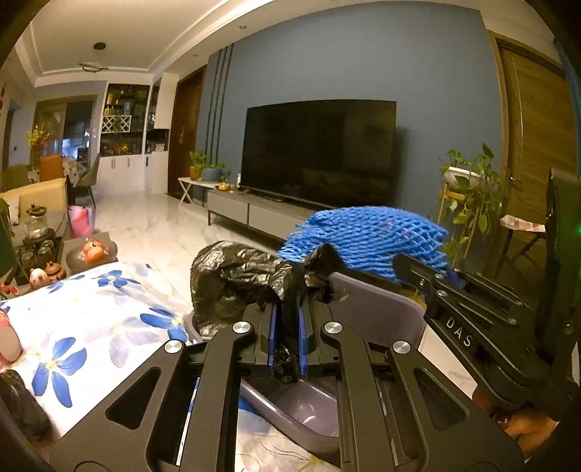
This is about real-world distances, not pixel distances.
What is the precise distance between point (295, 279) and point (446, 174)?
4.119 ft

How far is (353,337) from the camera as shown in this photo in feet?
0.232

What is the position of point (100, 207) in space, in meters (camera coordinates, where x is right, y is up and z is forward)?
(-2.967, 0.394, 2.547)

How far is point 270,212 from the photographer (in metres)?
1.680

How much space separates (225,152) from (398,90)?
2.083 metres

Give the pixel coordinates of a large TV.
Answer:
(320,153)

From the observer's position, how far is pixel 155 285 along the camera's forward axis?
0.364m

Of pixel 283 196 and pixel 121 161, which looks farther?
pixel 121 161

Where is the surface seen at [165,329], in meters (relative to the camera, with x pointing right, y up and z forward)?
(-0.156, -0.123, 0.231)

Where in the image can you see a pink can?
(7, 341)

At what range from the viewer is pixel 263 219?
5.734 feet

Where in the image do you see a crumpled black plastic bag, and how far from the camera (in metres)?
(236, 280), 0.113 metres

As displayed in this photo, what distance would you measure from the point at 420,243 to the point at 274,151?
1.875 meters

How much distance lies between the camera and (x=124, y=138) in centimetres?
333.3

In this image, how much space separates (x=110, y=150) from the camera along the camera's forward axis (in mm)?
3179

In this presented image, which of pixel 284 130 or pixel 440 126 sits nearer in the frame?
pixel 440 126

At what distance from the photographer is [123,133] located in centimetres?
326.9

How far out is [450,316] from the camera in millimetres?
80

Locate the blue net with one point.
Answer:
[363,236]

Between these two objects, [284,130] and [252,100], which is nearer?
[284,130]

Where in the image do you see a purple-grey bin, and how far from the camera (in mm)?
(381,312), 286 mm

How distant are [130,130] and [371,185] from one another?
4669 millimetres
